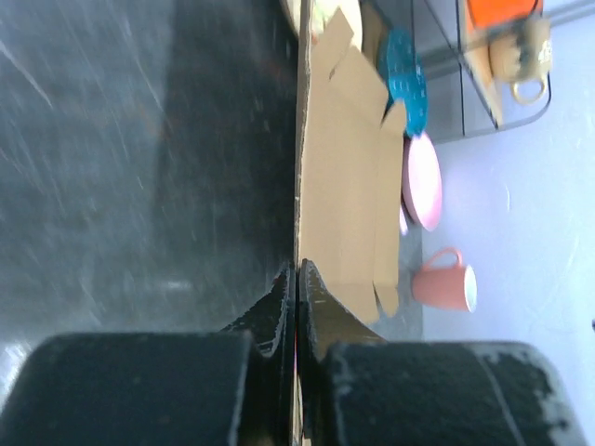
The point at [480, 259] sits 0.750 m from the camera.
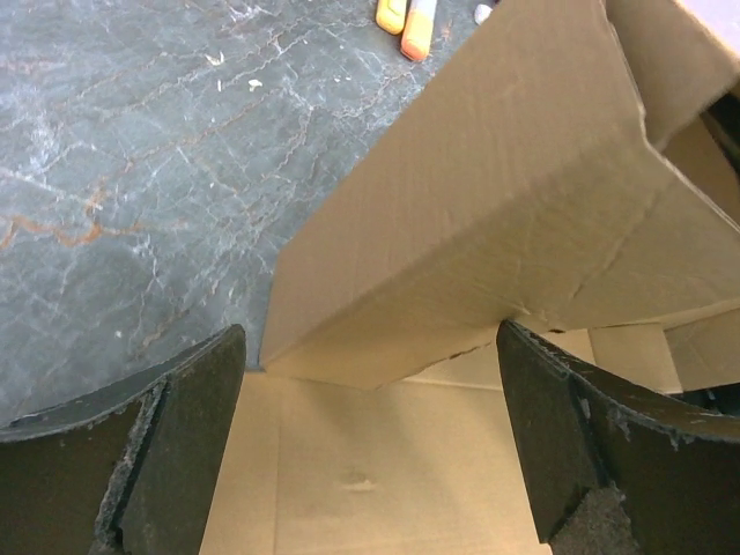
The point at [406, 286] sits 0.127 m from the camera.
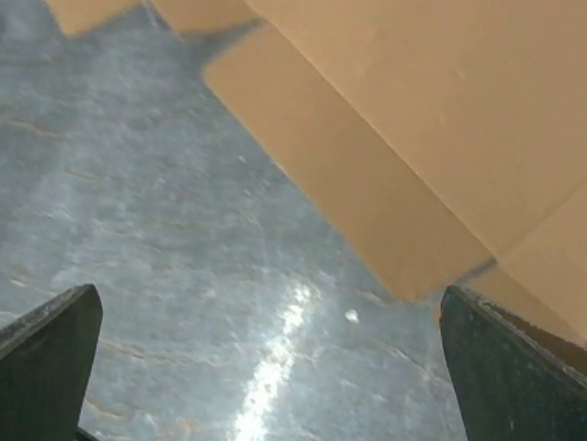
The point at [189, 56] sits 0.467 m from the camera.
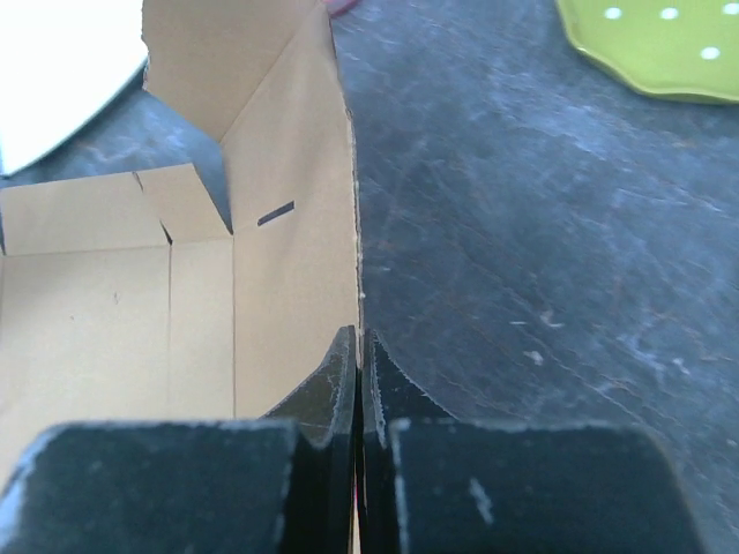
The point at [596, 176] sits 0.276 m from the camera.
